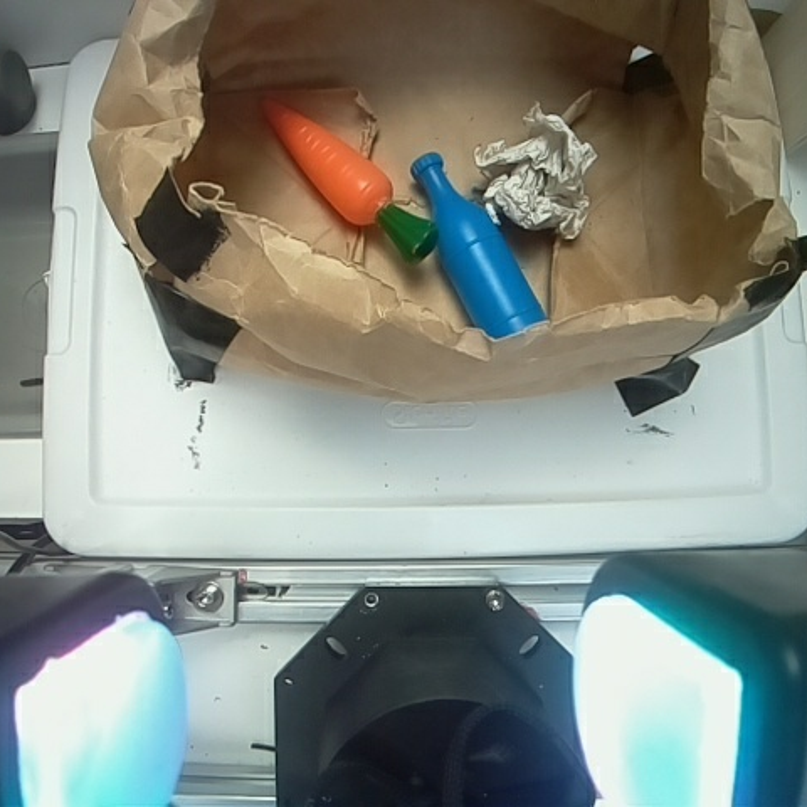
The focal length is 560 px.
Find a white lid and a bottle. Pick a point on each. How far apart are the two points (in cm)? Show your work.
White lid: pixel (437, 463), depth ~ 28.1 cm
Bottle: pixel (476, 251), depth ~ 26.6 cm
Gap in the image plane ~ 10.5 cm
Depth gap = 28.1 - 26.6 = 1.5 cm
Total distance = sqrt(gap in the image plane**2 + depth gap**2) = sqrt(10.5**2 + 1.5**2) = 10.6 cm
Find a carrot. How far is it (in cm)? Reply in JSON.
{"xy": [328, 160], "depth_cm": 27.1}
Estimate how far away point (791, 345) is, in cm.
28.5
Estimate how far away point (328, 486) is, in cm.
28.2
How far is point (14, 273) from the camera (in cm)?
31.2
